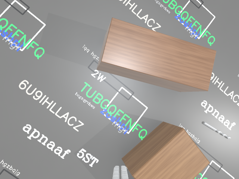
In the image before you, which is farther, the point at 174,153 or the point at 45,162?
the point at 45,162

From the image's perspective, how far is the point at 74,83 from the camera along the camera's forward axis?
0.276m

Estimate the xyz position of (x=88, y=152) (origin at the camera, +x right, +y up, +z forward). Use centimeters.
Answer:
(-4.5, -8.9, 27.7)

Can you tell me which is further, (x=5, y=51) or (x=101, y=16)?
(x=101, y=16)

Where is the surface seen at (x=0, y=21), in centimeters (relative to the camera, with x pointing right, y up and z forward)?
(-15.8, 9.1, 26.1)

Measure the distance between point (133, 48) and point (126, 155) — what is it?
0.153m

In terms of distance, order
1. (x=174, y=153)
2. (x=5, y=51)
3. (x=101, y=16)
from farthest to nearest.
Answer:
(x=101, y=16) → (x=5, y=51) → (x=174, y=153)

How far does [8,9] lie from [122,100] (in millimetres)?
198

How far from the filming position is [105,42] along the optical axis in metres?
0.216

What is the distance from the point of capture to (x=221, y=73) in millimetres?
321

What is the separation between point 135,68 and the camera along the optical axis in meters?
0.221

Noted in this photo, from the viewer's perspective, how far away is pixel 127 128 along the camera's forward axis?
289mm

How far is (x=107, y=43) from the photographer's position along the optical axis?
0.707ft

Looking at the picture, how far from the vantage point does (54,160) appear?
0.269m

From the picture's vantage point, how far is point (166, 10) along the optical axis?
30.6 centimetres

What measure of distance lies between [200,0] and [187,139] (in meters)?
0.224

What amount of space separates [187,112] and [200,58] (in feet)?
0.334
